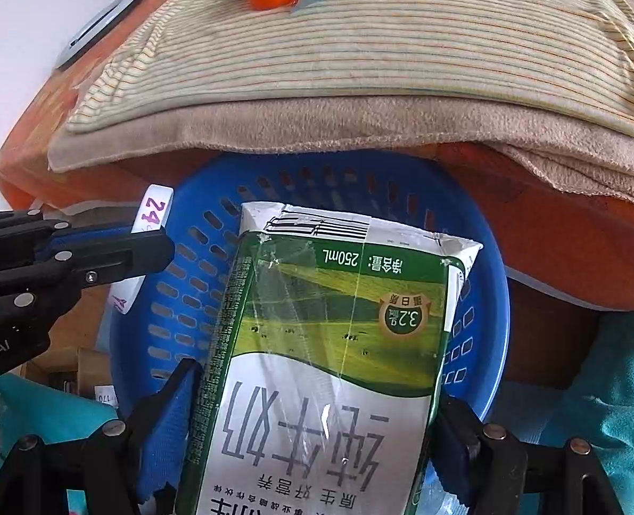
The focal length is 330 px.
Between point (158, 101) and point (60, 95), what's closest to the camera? point (158, 101)
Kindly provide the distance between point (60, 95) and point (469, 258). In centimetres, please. 57.5
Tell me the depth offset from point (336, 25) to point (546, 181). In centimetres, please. -5.8
